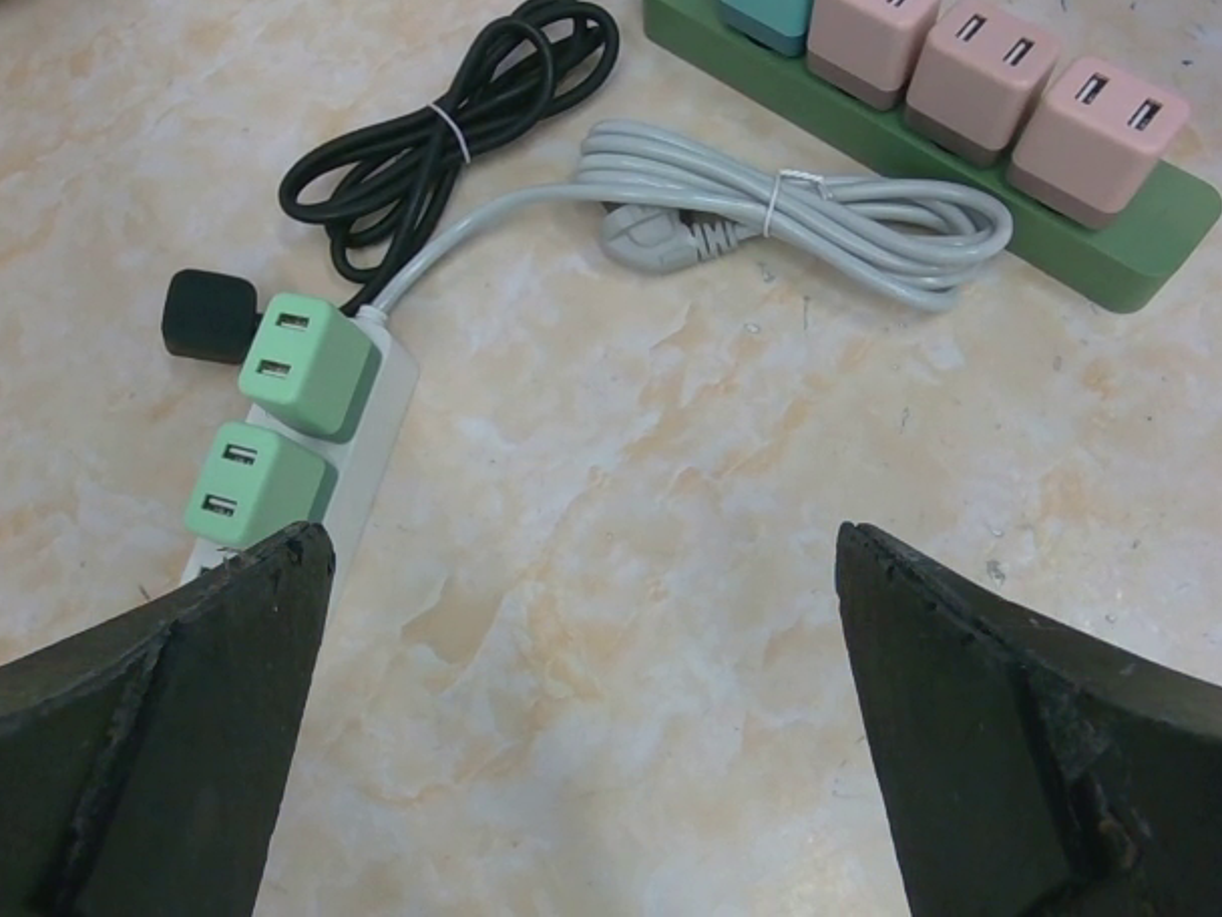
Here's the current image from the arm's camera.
Hey, the place where the plug at (1108, 121) is: how would the white power strip at (356, 455) have to move to get there, in the camera's left/right, up/down and forward/back? [meters]
right 0.254 m, up 0.107 m, back 0.064 m
Is the plug more than 0.095 m wide from edge to edge? Yes or no?
no
